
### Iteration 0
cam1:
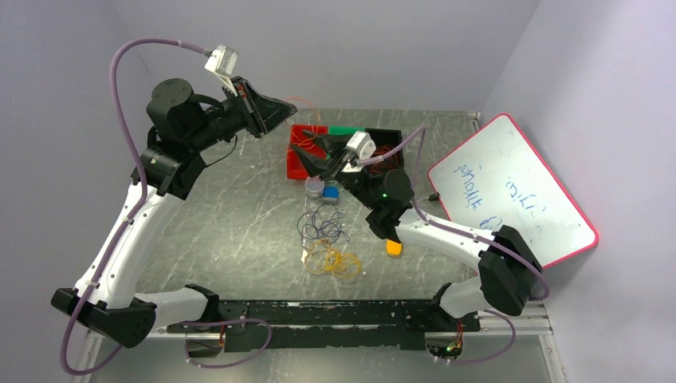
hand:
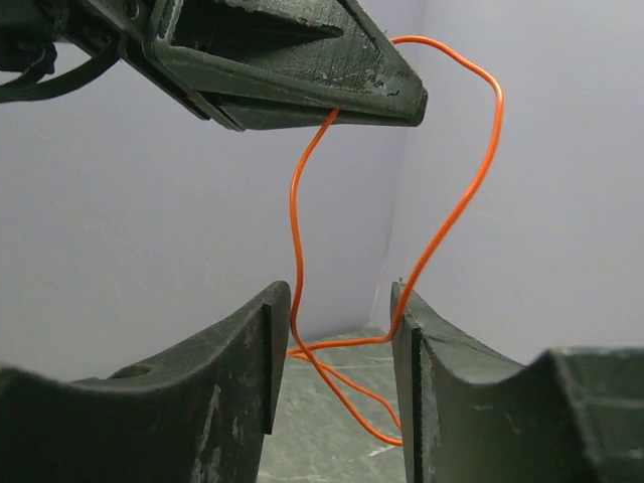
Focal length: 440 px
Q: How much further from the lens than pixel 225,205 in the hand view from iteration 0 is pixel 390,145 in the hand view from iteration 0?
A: 0.128 meters, approximately.

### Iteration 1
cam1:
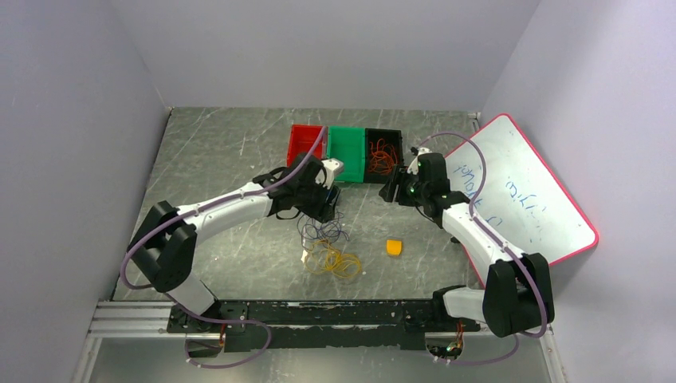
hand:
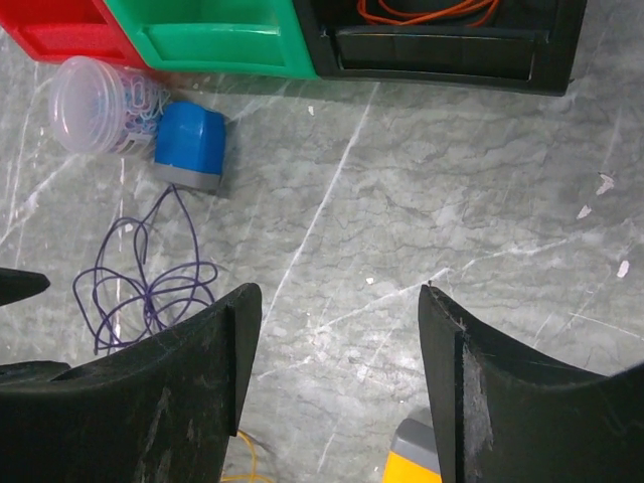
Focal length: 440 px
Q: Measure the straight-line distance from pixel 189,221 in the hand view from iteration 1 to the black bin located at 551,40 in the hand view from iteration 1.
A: approx 0.249 meters
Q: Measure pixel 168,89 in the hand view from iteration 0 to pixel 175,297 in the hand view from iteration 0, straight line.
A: Approximately 0.586 meters.
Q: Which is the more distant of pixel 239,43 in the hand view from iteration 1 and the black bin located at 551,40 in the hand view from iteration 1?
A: Pixel 239,43 in the hand view from iteration 1 is deeper.
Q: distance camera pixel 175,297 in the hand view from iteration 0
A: 0.706 meters.
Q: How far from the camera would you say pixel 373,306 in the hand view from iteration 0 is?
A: Looks like 0.943 meters.
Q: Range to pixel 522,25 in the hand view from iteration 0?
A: 0.606 meters, roughly.
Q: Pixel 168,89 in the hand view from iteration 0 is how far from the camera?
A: Depth: 0.164 meters.
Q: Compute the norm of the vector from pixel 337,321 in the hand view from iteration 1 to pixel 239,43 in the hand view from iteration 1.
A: Approximately 0.166 meters.
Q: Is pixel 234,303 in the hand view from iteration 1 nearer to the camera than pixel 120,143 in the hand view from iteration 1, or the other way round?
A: The nearer one is pixel 234,303 in the hand view from iteration 1.
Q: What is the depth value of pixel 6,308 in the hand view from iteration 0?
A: Its depth is about 0.593 meters.
